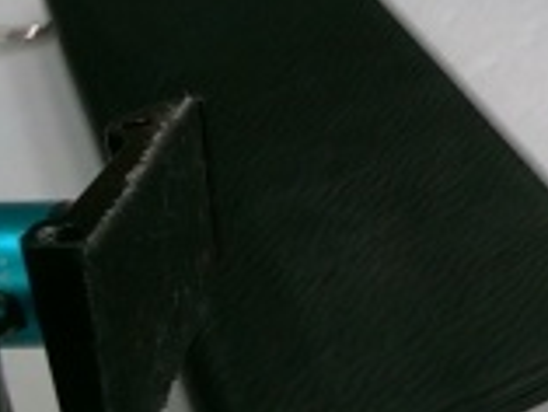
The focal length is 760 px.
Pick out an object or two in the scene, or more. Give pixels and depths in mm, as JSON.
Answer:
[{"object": "wallet", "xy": [354, 204], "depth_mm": 174}]

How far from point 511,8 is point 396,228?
131 mm

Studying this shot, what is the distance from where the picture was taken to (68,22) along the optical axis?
231 mm

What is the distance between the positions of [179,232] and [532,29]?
7.62 inches

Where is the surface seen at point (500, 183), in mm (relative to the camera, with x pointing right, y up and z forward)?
(54, 5, 175)

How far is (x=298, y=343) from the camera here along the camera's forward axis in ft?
0.494

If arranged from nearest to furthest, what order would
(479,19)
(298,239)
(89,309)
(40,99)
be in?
(89,309) → (298,239) → (40,99) → (479,19)

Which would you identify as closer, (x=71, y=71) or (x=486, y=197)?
(x=486, y=197)

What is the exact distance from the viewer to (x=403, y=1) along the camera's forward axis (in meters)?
0.264

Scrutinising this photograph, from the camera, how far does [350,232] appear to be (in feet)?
0.553

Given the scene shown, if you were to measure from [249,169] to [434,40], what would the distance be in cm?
9.9

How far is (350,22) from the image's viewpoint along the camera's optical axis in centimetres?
22.3

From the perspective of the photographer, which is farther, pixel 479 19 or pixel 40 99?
pixel 479 19

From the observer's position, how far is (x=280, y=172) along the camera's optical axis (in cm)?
18.2

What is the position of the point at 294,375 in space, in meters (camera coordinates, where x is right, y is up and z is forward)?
(0.004, -0.032, 0.146)

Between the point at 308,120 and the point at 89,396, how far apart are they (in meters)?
0.125

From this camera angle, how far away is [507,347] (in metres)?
0.146

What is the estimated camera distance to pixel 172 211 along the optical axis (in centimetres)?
9.5
